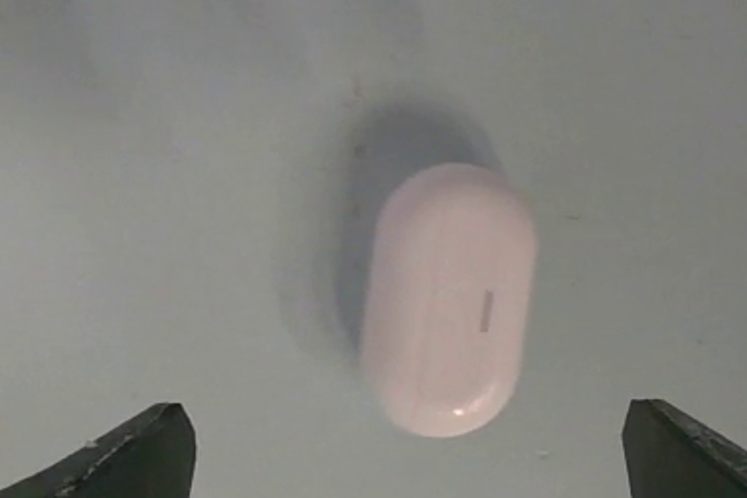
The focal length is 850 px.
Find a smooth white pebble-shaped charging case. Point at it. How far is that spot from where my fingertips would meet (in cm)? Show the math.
Where the fingertips would meet: at (405, 424), depth ≈ 14.9 cm
Smooth white pebble-shaped charging case: at (447, 309), depth ≈ 20.4 cm
Ahead = object depth − fingertip depth = 20.4 − 14.9 = 5.5 cm
Right of the fingertips ≈ 0.9 cm
Down from the fingertips ≈ -2.0 cm
Total distance = √(ahead² + right² + down²) = √(5.5² + 0.9² + (-2.0)²) = 5.9 cm
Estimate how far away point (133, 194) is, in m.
0.213
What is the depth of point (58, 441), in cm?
21.9
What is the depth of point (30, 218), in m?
0.212
